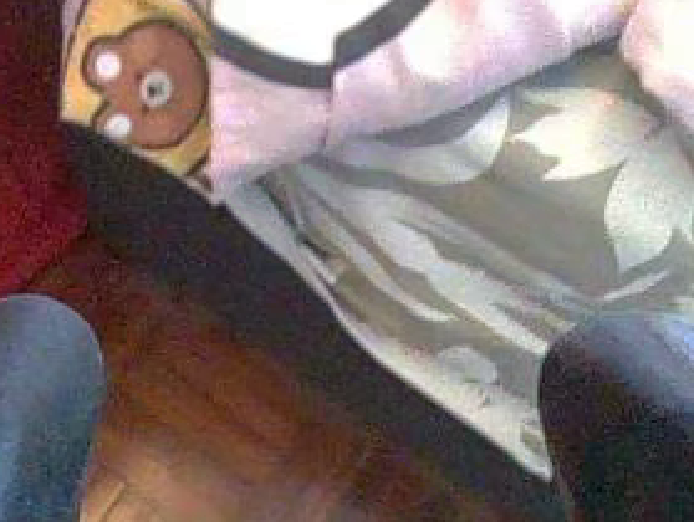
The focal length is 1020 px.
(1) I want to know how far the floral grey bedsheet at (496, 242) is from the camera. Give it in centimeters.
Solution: 39.8
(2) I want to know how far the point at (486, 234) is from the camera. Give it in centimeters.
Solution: 39.8
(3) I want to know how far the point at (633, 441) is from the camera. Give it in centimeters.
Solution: 8.6
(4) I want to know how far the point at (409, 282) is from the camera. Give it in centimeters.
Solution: 45.2
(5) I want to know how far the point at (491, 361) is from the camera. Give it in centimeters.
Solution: 47.0
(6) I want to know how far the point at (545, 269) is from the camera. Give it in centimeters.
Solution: 39.6
